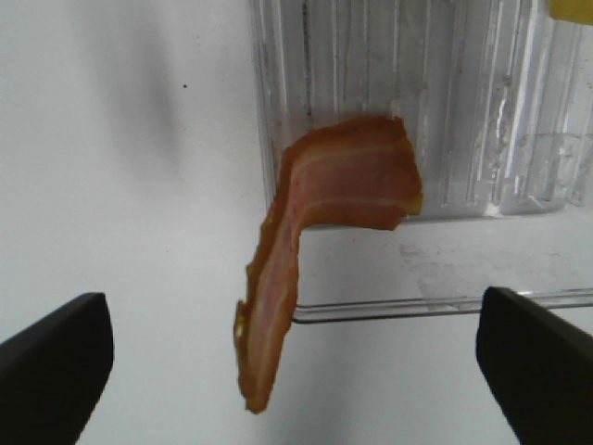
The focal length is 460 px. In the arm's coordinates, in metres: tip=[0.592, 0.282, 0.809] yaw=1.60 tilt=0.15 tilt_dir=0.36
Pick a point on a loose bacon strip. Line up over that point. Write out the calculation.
Loose bacon strip: pixel (325, 182)
Going straight down, the gripper lands at: (292, 294)
Error right in the image ≈ 0.016 m
Error up in the image ≈ 0.008 m
Image right, in the arm's axes = (cos(yaw), sin(yaw)) = (cos(1.60), sin(1.60)) = (-0.029, 1.000)
Image up, in the arm's axes = (-sin(yaw), cos(yaw)) = (-1.000, -0.029)
Move = error right * image right + error up * image up = 0.016 * (-0.029, 1.000) + 0.008 * (-1.000, -0.029) = (-0.008, 0.016) m
Goal = tip + move = (0.592, 0.282) + (-0.008, 0.016) = (0.584, 0.298) m
Distance to move = sqrt((-0.008)^2 + 0.016^2) = 0.018 m
Lined up before the move (within 0.02 m)? 0.018 < 0.02, so yes
